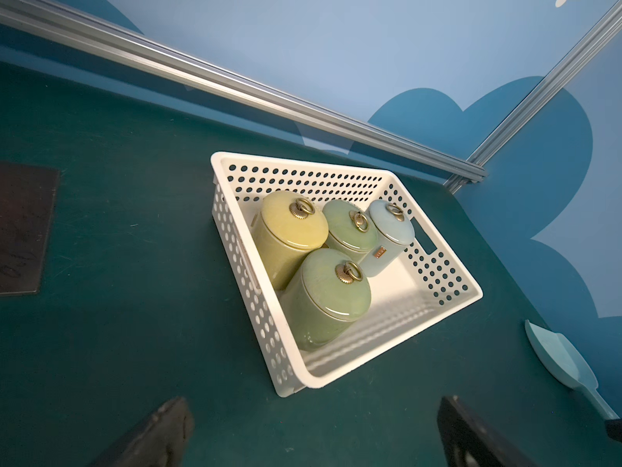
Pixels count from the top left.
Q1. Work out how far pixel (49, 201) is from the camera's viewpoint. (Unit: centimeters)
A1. 26.0 centimeters

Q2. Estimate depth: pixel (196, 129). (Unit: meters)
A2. 0.431 meters

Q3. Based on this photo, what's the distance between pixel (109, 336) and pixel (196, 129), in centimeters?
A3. 31.8 centimeters

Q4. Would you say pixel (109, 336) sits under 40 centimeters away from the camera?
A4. yes

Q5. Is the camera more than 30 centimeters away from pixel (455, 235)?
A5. yes

